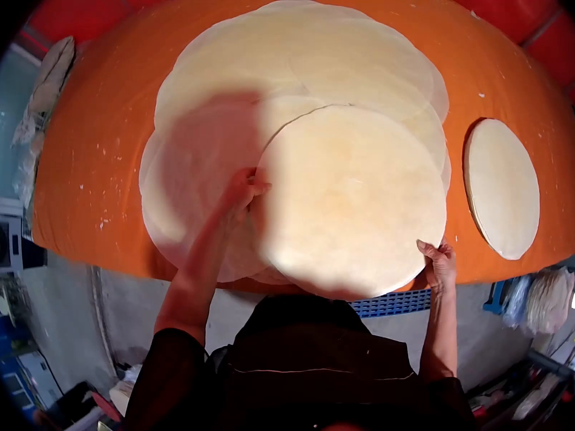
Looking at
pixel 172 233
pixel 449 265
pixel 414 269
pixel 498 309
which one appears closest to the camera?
pixel 449 265

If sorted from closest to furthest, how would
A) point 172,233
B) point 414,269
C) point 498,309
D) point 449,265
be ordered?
1. point 449,265
2. point 414,269
3. point 172,233
4. point 498,309

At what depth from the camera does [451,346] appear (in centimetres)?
26.5

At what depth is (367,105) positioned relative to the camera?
425 mm

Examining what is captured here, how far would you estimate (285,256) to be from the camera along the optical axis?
1.295 feet

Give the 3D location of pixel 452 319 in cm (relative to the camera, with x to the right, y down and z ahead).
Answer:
(30.2, 19.4, 28.8)

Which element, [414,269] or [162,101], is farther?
[162,101]

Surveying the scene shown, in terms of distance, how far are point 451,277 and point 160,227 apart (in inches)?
23.00

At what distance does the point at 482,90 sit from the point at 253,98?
71.2cm

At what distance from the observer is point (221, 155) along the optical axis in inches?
16.89

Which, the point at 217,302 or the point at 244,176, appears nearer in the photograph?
the point at 244,176

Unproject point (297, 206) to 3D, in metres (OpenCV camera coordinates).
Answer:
(0.018, -0.015, 0.395)

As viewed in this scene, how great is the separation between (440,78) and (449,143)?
216 mm

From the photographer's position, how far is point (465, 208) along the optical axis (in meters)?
0.402

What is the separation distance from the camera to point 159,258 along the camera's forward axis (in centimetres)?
41.8

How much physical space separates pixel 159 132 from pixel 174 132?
5.1cm

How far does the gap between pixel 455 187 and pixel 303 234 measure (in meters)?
0.380

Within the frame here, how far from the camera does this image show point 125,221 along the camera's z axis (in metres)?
0.436

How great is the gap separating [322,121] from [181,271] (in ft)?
1.249

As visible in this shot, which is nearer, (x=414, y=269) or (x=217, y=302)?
(x=414, y=269)

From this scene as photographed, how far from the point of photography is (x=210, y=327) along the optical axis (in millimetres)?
1305

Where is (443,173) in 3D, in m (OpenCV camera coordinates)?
(0.345, -0.096, 0.395)

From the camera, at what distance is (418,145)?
405 millimetres
